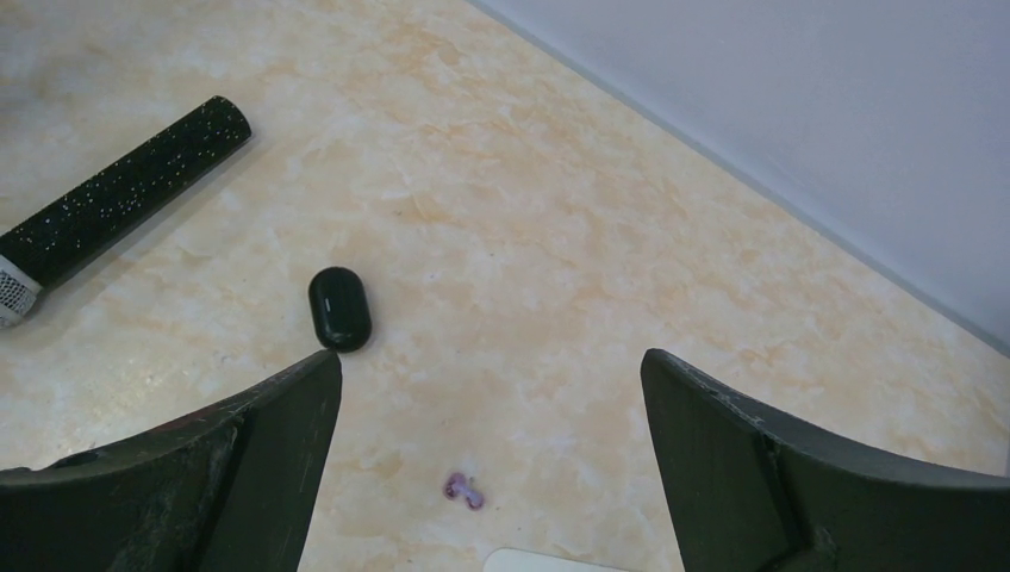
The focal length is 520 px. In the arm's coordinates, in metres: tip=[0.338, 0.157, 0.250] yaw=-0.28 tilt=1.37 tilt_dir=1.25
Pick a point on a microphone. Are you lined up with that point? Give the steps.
Microphone: at (72, 231)
Going straight down, the gripper lands at: (427, 481)
Gap right in the picture: about -0.251 m
Gap up in the picture: about 0.145 m
Picture right, in the arm's axes = (cos(yaw), sin(yaw)) = (cos(-0.28), sin(-0.28)) = (0.961, -0.276)
Picture up, in the arm's axes = (-sin(yaw), cos(yaw)) = (0.276, 0.961)
Move = gap right * picture right + gap up * picture up = -0.251 * (0.961, -0.276) + 0.145 * (0.276, 0.961) = (-0.201, 0.209) m
Goal = tip + move = (0.338, 0.157) + (-0.201, 0.209) = (0.137, 0.366) m
Length of the move = sqrt((-0.201)^2 + 0.209^2) = 0.290 m
Lined up (within 0.02 m)? 0.290 >= 0.02, so no
